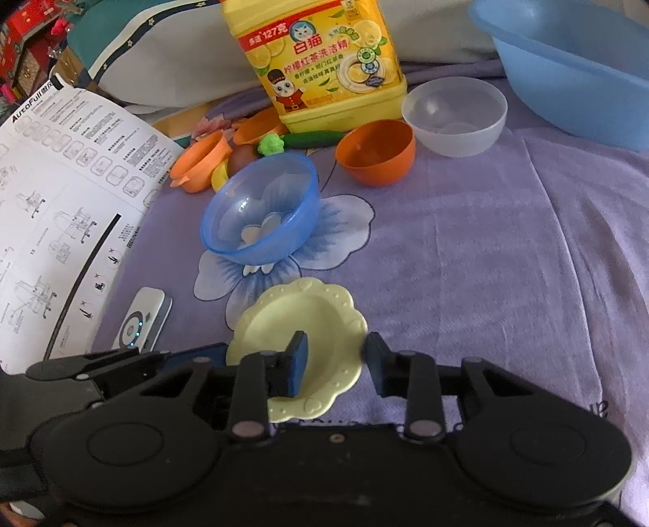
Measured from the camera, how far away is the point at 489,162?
8.44 inches

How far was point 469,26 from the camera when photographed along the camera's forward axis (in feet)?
0.862

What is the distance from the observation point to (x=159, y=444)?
45mm

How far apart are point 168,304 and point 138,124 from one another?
468 mm

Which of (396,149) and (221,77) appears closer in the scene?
(396,149)

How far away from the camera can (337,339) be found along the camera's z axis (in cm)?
15.5

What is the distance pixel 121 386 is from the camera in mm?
130

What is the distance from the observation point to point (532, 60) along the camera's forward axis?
0.510 feet

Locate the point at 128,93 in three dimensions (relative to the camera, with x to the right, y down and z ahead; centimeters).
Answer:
(-41.3, -35.2, 41.9)

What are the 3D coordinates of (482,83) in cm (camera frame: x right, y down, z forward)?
(13.1, -16.5, 20.9)

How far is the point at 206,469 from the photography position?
0.136 ft

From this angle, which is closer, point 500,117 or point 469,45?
point 500,117

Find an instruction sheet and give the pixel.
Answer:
[53,211]

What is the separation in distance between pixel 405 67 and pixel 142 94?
472 millimetres

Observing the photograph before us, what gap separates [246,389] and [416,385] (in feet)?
0.146

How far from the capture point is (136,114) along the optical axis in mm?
467

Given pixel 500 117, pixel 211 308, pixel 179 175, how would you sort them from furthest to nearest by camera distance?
pixel 179 175
pixel 211 308
pixel 500 117

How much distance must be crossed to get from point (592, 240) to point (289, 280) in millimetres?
223
